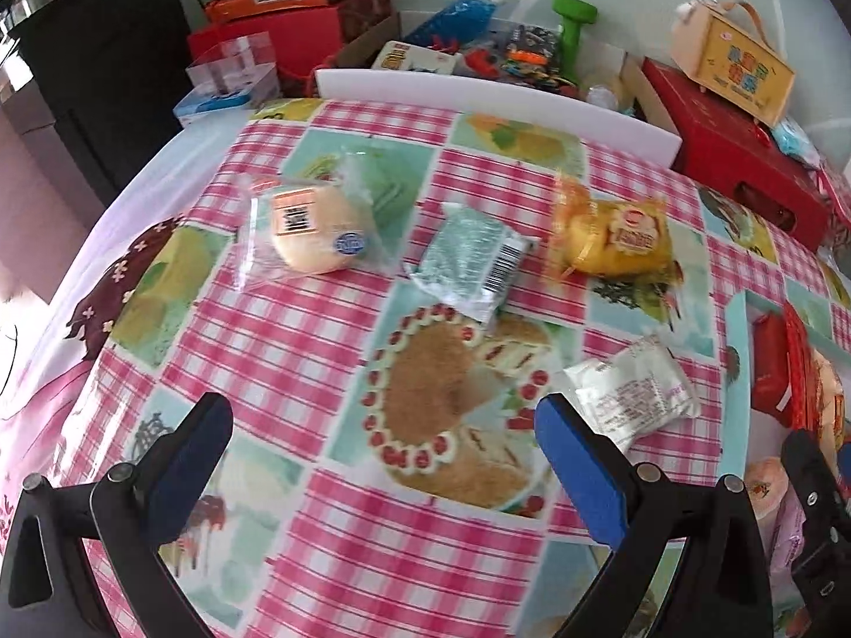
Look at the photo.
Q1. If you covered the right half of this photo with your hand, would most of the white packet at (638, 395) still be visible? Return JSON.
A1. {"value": "no"}

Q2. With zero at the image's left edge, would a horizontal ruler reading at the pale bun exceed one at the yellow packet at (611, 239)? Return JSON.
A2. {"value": "no"}

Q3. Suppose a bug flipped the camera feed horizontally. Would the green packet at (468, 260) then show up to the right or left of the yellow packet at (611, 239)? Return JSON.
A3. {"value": "right"}

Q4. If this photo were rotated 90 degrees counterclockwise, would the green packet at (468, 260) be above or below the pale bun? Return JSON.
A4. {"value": "above"}

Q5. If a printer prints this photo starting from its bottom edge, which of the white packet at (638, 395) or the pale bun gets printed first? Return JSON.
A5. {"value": "the white packet"}

